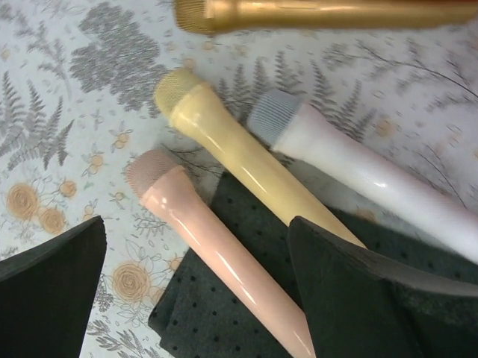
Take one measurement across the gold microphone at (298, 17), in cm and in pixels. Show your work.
Physical size ≈ 23.1 cm
Endpoints: (175, 17), (473, 17)
Size in pixels = 473 − 175 = 298 px
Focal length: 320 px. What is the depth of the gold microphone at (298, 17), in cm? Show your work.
Distance = focal length × physical size / size in pixels = 320 × 23.1 / 298 = 24.8 cm
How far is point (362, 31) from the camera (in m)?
0.275
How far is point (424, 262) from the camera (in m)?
0.255
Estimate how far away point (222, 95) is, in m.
0.300
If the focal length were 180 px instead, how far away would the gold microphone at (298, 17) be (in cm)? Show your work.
Distance = focal length × physical size / size in pixels = 180 × 23.1 / 298 = 14.0 cm
